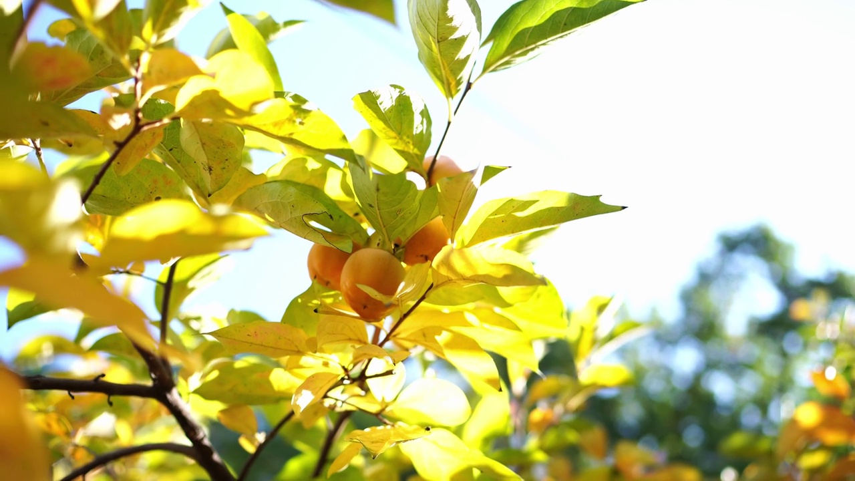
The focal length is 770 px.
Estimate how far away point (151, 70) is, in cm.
61.6
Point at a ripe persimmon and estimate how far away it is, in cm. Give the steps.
Pixel: (373, 277)
Edge pixels: (361, 316), (379, 249)
Apparent span = √((379 - 361)² + (316 - 249)²) = 69 px
True span ≈ 6.6 cm
Depth = focal length · true span / apparent span = 770 · 6.6 / 69 = 73.7 cm
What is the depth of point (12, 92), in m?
0.47
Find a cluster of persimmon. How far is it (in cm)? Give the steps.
Pixel: (379, 260)
Edge pixels: (342, 291), (461, 171)
Apparent span = √((461 - 342)² + (291 - 171)²) = 169 px
True span ≈ 16.5 cm
Depth = focal length · true span / apparent span = 770 · 16.5 / 169 = 75.2 cm
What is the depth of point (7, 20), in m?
0.59
